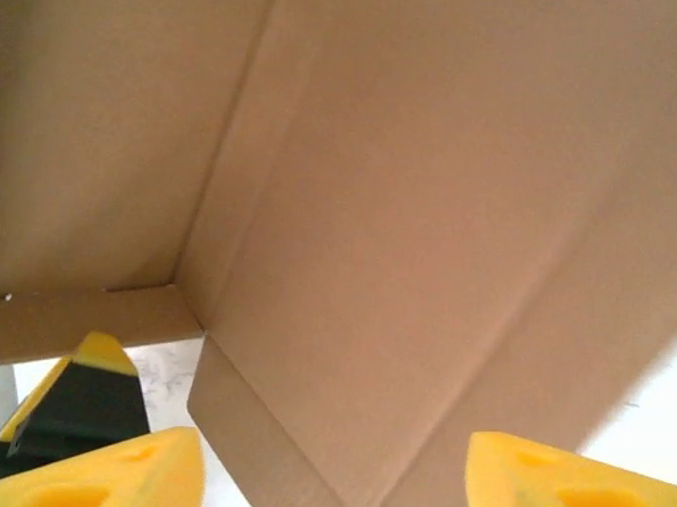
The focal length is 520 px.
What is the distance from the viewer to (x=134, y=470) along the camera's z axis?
73 mm

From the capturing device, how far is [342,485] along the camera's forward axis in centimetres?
27.6

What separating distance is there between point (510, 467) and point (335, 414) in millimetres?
211

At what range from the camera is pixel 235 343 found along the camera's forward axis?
12.83 inches

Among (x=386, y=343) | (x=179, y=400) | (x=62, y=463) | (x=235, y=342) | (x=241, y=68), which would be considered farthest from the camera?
(x=179, y=400)

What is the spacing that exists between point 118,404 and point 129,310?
77mm

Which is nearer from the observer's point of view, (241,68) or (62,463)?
(62,463)

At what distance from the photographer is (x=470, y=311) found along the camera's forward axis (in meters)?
0.225

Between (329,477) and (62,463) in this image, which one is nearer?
(62,463)

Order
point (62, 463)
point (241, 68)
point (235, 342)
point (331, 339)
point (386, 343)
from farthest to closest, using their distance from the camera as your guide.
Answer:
point (235, 342) → point (241, 68) → point (331, 339) → point (386, 343) → point (62, 463)

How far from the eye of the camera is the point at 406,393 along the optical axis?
0.817 feet

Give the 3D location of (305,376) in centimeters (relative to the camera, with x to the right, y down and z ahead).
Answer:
(-1.9, 6.9, 29.0)

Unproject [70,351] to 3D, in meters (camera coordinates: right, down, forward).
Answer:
(-0.146, 0.054, 0.282)

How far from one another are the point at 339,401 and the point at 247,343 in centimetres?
7.5

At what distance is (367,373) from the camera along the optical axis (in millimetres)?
263

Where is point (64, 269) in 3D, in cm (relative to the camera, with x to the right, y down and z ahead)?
(-15.9, 0.9, 29.8)

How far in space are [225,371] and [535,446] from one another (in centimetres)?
27.7

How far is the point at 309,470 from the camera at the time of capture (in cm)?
28.9

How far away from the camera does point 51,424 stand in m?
0.239

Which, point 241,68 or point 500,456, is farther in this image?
point 241,68

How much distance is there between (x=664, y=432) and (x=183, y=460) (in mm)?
172

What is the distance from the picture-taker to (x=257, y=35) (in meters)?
0.292
